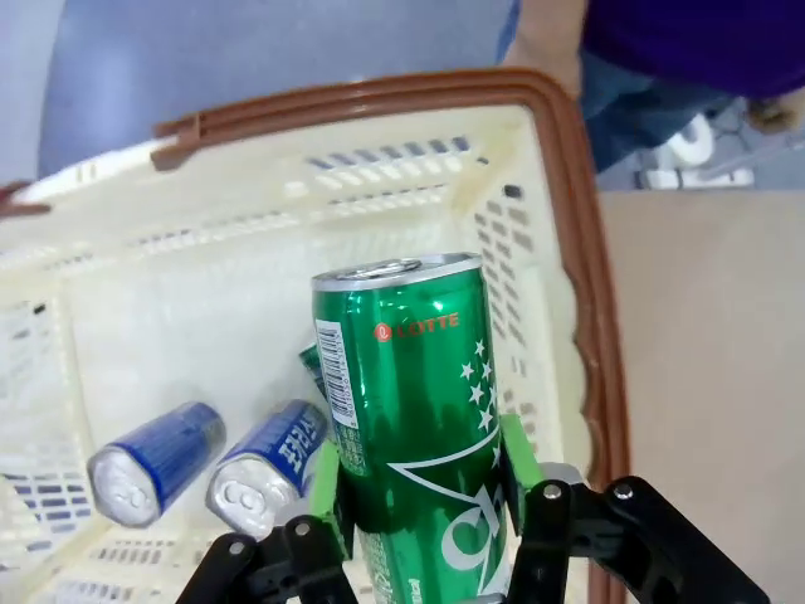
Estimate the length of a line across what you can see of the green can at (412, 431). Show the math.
Physical span: about 4.4 cm
Edge pixels: (336, 440), (498, 423)
Apparent span = sqrt((498 - 336)^2 + (440 - 423)^2) = 163 px
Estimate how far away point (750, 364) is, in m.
0.360
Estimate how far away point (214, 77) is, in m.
1.203
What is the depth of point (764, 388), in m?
0.361
